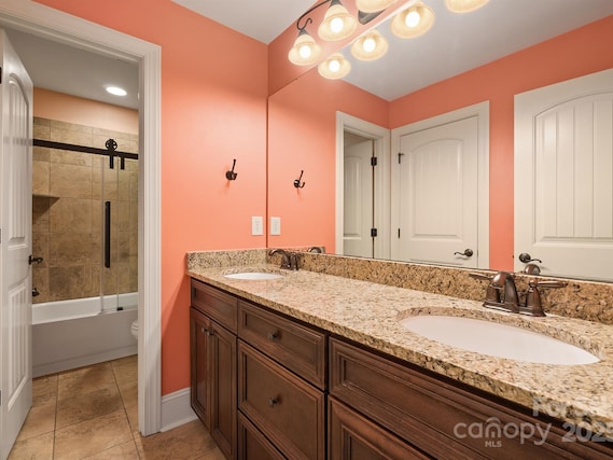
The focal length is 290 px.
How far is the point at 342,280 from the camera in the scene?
143cm

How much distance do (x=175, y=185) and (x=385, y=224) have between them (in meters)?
1.17

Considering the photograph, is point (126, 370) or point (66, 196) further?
point (66, 196)

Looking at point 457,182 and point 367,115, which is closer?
point 457,182

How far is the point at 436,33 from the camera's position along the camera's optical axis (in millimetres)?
1183

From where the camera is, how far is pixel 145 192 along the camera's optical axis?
155cm

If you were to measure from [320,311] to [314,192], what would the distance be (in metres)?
1.08

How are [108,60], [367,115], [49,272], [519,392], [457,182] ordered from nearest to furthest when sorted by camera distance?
[519,392], [457,182], [367,115], [108,60], [49,272]

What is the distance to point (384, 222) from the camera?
1.38m

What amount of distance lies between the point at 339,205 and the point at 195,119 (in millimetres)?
999

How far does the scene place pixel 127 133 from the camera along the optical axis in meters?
3.08

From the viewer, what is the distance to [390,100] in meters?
1.32

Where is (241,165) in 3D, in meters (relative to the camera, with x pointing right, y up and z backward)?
(-0.43, 0.43, -1.93)

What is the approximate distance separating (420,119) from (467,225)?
1.53ft

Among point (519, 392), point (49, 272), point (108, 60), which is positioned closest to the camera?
point (519, 392)

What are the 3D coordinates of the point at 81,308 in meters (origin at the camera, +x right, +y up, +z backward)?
(-2.18, -0.76, -2.79)

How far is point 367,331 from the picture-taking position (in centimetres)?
70

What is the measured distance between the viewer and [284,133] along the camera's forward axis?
2.00m

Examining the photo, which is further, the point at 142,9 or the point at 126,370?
the point at 126,370

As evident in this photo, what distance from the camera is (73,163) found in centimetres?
282

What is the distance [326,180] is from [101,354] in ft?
7.67

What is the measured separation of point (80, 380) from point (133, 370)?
0.33 meters

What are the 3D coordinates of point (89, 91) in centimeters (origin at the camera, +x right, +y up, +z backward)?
(-200, 128, -266)
